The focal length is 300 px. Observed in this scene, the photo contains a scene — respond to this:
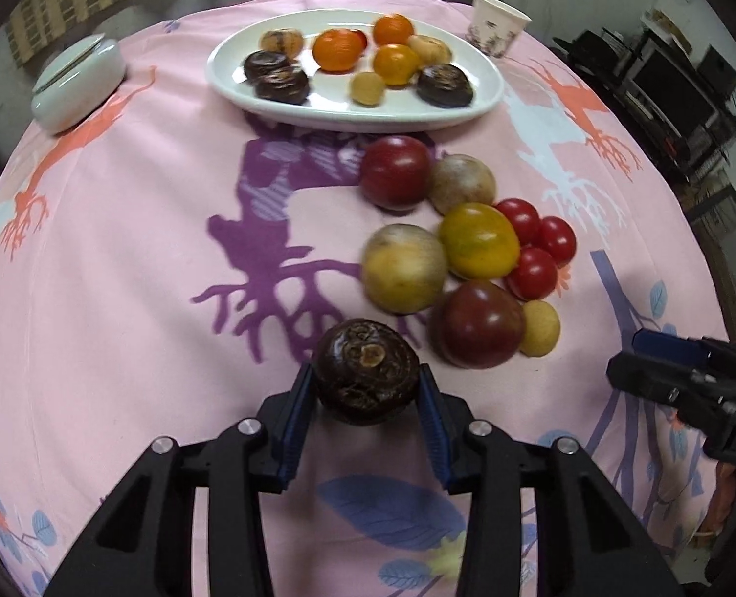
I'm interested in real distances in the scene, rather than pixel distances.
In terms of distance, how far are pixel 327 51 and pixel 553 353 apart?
0.900ft

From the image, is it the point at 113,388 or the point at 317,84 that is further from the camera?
the point at 317,84

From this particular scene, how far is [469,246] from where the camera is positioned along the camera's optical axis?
0.430ft

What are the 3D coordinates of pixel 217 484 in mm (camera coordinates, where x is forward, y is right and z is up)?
(53, -34, -43)

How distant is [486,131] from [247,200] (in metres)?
0.192

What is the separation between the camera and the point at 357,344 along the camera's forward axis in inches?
4.38

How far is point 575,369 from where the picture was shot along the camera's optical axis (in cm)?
14.6

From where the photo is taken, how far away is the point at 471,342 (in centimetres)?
11.5

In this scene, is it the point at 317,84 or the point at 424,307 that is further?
the point at 317,84

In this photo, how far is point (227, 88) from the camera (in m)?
0.145

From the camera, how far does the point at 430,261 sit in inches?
4.92

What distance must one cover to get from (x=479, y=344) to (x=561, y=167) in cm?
20.3

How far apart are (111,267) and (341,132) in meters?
0.173

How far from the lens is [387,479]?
11.7cm

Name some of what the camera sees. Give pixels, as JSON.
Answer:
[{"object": "white oval plate", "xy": [480, 104]}, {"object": "dark brown water chestnut", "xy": [366, 369]}, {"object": "paper cup", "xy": [499, 24]}, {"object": "white lidded dish", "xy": [78, 81]}]

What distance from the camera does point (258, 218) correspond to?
152 millimetres

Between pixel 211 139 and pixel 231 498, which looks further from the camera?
pixel 211 139

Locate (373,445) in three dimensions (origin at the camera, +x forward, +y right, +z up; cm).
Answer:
(12.2, 0.3, -6.5)
